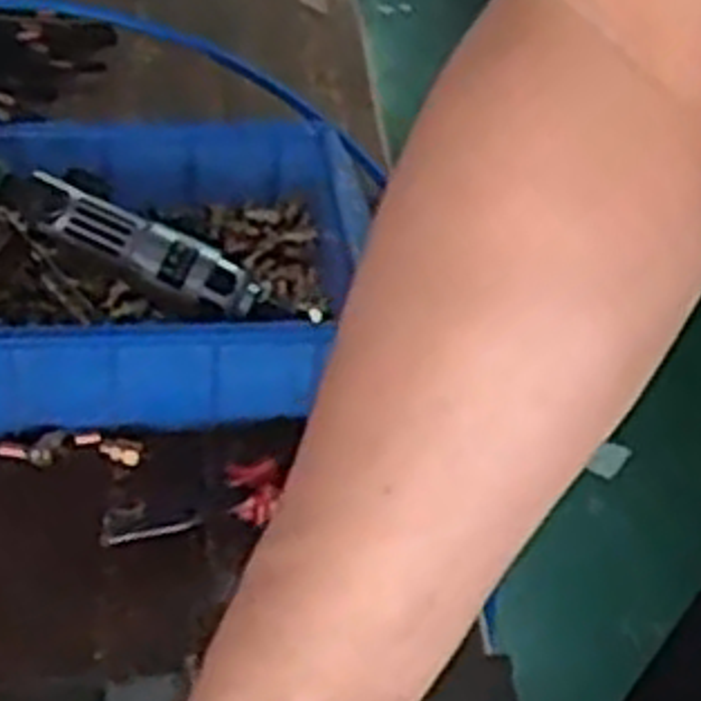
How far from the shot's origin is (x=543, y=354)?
0.37 metres

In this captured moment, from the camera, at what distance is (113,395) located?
0.71 meters

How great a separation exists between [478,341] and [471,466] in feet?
0.11

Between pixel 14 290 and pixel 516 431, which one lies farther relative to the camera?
pixel 14 290

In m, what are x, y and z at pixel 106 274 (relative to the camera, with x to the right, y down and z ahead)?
(-0.148, -0.046, 0.798)

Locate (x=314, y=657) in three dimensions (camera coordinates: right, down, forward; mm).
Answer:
(-10, 82, 355)

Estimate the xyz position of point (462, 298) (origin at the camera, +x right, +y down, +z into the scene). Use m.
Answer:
(0.030, -0.014, 0.363)

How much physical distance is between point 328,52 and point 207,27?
0.453 ft

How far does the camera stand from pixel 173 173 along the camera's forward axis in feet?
2.72

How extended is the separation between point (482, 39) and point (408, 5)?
2348 millimetres

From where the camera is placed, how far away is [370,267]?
38.8 centimetres

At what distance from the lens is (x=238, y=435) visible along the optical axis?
0.74 m

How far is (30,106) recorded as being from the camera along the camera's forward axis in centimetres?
98.3

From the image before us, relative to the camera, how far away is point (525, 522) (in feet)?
1.25

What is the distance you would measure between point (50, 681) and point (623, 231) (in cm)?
36.7

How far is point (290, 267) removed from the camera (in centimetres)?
82.9

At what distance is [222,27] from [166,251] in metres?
0.43

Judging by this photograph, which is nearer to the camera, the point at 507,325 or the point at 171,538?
the point at 507,325

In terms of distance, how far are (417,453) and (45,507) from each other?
381 millimetres

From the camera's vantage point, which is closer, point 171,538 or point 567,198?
point 567,198

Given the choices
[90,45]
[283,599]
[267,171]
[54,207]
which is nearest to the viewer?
[283,599]

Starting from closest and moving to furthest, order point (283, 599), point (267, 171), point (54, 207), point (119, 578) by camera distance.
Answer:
point (283, 599), point (119, 578), point (54, 207), point (267, 171)

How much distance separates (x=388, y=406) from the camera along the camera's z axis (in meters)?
0.37
